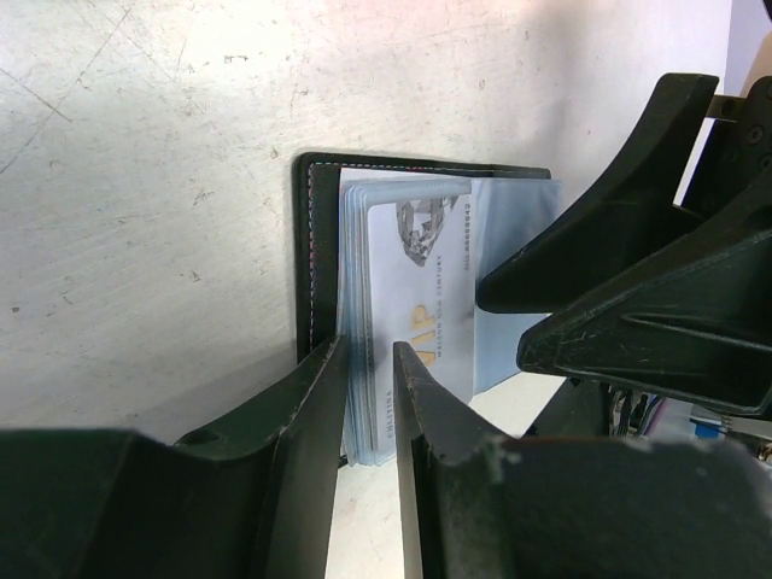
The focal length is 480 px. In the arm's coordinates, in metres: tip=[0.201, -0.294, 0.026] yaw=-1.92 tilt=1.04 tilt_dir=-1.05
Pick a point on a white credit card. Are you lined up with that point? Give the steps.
White credit card: at (419, 240)
Where the gripper would land if lowered straight down: (361, 347)
Error right in the image ≈ 0.024 m
Error up in the image ≈ 0.033 m
Image right, in the arm's axes = (cos(yaw), sin(yaw)) = (cos(-1.92), sin(-1.92)) = (-0.342, -0.940)
Image up, in the arm's axes = (-sin(yaw), cos(yaw)) = (0.940, -0.342)
Move = error right × image right + error up × image up = 0.024 × (-0.342, -0.940) + 0.033 × (0.940, -0.342) = (0.023, -0.034) m
Goal = tip + move = (0.201, -0.294) + (0.023, -0.034) = (0.224, -0.328) m
Length of the move = √(0.023² + (-0.034)²) = 0.041 m
Lined up (within 0.02 m)? 0.041 ≥ 0.02, so no
